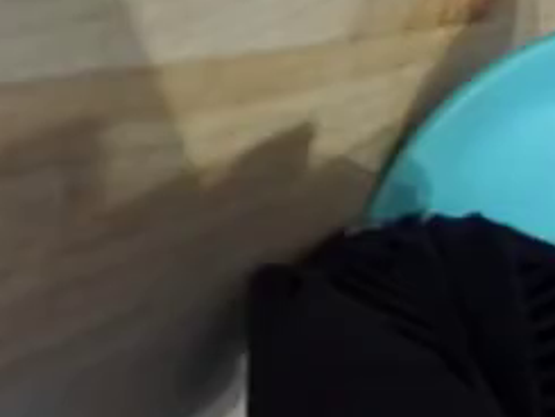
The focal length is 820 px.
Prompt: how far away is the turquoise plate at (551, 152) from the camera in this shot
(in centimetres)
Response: Approximately 21.6 cm.

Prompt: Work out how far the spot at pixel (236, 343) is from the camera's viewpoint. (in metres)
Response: Maybe 0.169 m.

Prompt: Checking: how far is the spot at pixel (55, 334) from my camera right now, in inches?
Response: 4.6 in, roughly.

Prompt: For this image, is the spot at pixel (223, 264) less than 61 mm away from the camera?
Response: No.

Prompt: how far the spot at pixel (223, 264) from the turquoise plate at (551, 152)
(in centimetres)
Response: Roughly 10.7 cm in a straight line.

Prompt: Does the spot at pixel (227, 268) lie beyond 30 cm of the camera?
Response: No.

